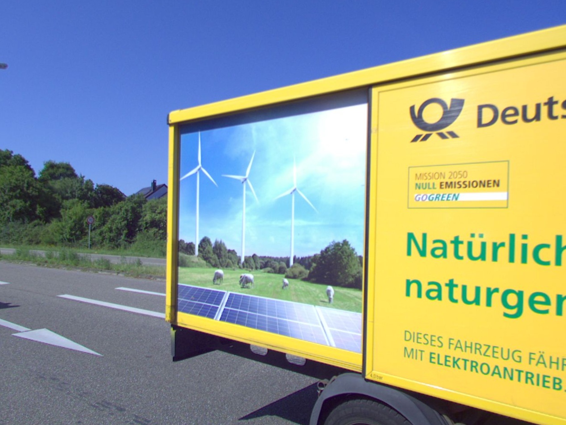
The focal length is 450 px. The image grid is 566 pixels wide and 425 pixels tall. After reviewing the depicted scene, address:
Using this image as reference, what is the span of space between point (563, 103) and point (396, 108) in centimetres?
63

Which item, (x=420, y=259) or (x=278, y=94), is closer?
(x=420, y=259)

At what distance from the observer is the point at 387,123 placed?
87.1 inches

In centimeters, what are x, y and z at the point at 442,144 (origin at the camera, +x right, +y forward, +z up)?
(70, 210, 29)

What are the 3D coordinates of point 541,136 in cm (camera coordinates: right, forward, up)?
(98, 188, 28)

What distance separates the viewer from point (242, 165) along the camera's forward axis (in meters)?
2.82

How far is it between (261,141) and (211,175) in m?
0.45

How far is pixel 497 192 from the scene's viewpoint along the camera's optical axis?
195 centimetres

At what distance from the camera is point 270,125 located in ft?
8.81

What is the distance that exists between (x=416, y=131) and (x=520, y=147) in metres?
0.42

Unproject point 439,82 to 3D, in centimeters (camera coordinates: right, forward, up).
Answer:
(68, 209, 55)

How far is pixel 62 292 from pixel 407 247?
10.2 m

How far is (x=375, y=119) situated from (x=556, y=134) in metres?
0.74

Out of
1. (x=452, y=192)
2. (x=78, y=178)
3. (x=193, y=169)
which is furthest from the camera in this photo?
(x=78, y=178)

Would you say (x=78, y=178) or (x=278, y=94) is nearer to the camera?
(x=278, y=94)

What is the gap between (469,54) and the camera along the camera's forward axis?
6.54 ft

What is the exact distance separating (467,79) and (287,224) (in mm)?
1128

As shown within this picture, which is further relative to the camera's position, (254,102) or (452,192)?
(254,102)

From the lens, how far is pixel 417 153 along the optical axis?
7.07 feet

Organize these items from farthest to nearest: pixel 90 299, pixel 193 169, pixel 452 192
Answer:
pixel 90 299
pixel 193 169
pixel 452 192

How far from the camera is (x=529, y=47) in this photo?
188 centimetres

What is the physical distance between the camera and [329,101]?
2386 millimetres

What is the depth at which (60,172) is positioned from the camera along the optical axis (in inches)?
2617
